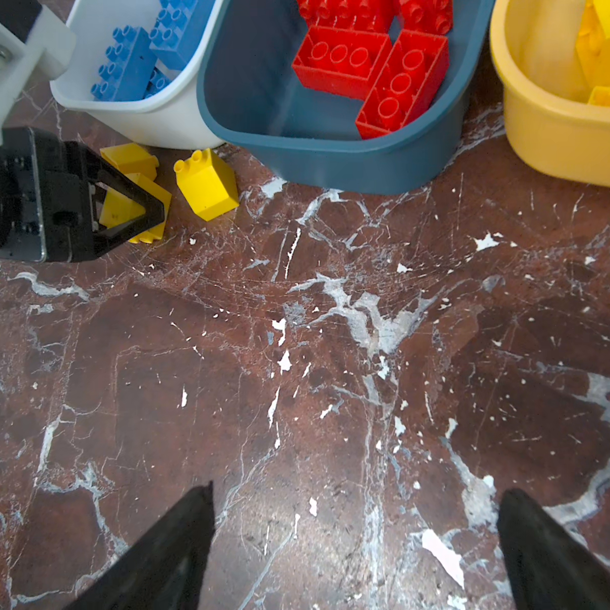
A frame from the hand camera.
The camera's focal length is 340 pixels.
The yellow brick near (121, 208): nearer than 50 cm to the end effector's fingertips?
Yes.
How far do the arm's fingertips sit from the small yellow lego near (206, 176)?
Approx. 23.1 cm.
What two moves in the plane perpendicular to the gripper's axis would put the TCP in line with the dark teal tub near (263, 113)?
Left by 6.6 cm / up by 9.4 cm.
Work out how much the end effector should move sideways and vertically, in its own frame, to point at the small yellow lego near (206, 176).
Left by 10.7 cm / up by 5.6 cm.
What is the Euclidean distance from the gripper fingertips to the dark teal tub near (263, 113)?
Approx. 24.6 cm.
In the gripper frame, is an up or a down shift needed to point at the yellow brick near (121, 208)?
Up.
